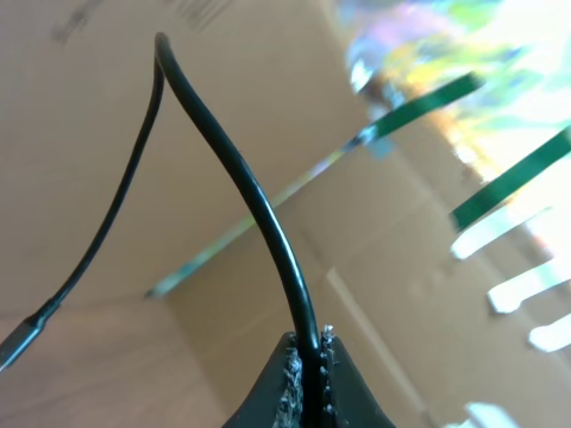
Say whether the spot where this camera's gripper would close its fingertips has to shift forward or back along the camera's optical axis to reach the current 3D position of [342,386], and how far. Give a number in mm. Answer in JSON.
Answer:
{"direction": "back", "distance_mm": 30}

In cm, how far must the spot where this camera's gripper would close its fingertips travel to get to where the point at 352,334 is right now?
88.3

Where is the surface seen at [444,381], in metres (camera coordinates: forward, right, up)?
(0.843, 0.360, -0.378)

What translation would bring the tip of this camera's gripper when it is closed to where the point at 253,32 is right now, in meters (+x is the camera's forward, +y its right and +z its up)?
(0.401, -0.046, 0.265)

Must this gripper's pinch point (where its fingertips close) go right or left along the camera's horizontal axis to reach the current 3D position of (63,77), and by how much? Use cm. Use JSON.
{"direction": "left", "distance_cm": 23.5}

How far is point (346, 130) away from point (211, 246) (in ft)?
1.542

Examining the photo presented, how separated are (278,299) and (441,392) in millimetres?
442

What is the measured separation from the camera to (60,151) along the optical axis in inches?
19.42

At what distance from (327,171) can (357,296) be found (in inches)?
12.60

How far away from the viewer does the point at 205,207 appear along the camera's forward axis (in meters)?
0.839

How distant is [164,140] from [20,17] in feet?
0.823

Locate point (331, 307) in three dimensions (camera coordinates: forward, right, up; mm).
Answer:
(949, 115, -230)

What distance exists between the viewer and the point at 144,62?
0.450 meters

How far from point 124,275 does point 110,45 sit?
59.6 centimetres

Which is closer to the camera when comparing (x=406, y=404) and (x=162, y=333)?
(x=406, y=404)

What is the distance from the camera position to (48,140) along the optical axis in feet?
1.544

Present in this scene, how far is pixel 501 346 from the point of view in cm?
80.8

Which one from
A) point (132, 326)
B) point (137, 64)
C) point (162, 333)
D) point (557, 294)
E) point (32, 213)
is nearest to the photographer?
point (137, 64)

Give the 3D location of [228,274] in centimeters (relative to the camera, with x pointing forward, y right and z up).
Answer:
(106.1, -15.0, -16.2)

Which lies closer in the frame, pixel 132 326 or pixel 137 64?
pixel 137 64

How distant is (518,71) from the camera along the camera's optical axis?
0.841m

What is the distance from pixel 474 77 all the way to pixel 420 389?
0.736 metres

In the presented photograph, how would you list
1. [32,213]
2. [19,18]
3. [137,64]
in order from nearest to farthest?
[19,18] → [137,64] → [32,213]

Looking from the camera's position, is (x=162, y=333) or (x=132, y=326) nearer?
(x=132, y=326)

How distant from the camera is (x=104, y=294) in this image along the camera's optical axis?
2.987 ft

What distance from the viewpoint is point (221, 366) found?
1.036 metres

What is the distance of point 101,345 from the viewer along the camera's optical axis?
85.8 centimetres
